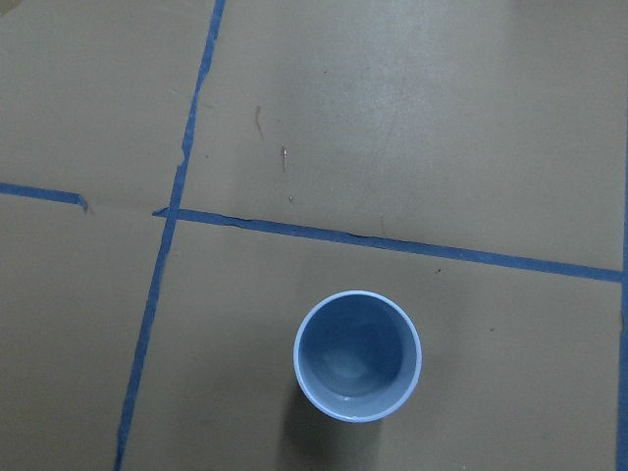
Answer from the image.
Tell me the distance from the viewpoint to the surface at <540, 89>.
41.9 centimetres
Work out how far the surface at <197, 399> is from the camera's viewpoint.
37.7 centimetres
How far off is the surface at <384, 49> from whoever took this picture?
43.3 centimetres
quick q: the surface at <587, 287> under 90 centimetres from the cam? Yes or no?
yes
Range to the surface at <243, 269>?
39.7 centimetres
